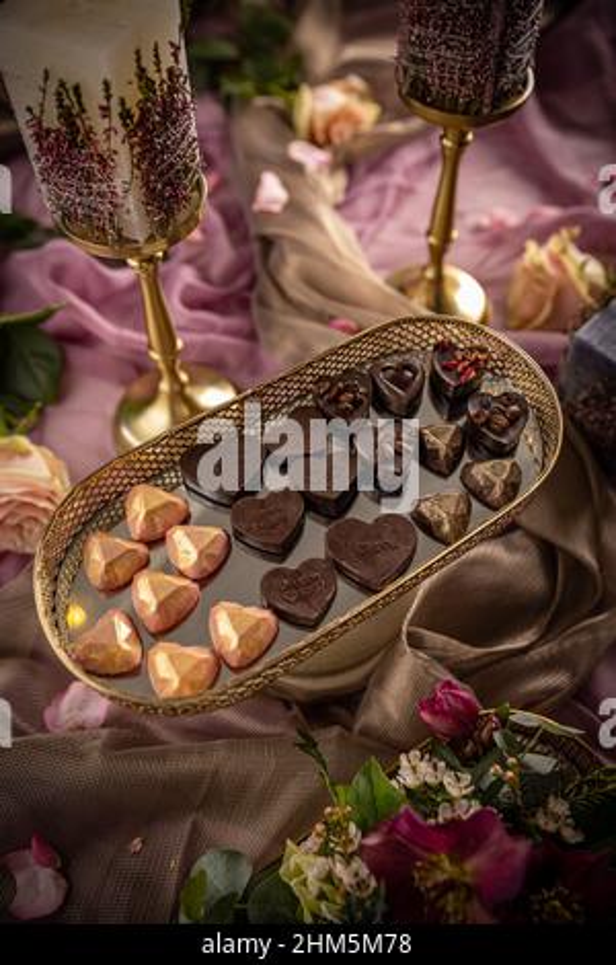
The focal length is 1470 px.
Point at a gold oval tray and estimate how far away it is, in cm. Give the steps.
Pixel: (245, 563)
Opposite edges: (48, 633), (549, 382)
Apparent size = √((549 - 48)² + (633 - 382)²) = 560 px
Real size ≈ 26.4 cm
Distance from the camera = focal length × real size / apparent size = 1470 × 26.4 / 560 = 69.3 cm
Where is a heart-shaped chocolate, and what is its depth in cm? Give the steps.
Pixel: (372, 549)
Opposite edges: (327, 553), (415, 545)
Apparent size = √((415 - 327)² + (553 - 545)²) = 88 px
Real size ≈ 4.1 cm
Distance from the camera = focal length × real size / apparent size = 1470 × 4.1 / 88 = 68.5 cm
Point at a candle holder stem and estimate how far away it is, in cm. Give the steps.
Pixel: (444, 212)
Opposite edges: (434, 309), (454, 128)
Apparent size = √((454 - 434)² + (309 - 128)²) = 182 px
Real size ≈ 10.4 cm
Distance from the camera = focal length × real size / apparent size = 1470 × 10.4 / 182 = 84.0 cm
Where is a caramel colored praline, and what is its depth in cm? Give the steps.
Pixel: (181, 670)
Opposite edges: (148, 668), (218, 670)
Apparent size = √((218 - 148)² + (670 - 668)²) = 70 px
Real size ≈ 3.1 cm
Distance from the camera = focal length × real size / apparent size = 1470 × 3.1 / 70 = 65.1 cm
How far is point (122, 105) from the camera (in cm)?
65.2
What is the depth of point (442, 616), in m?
0.73
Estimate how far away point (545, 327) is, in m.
0.87
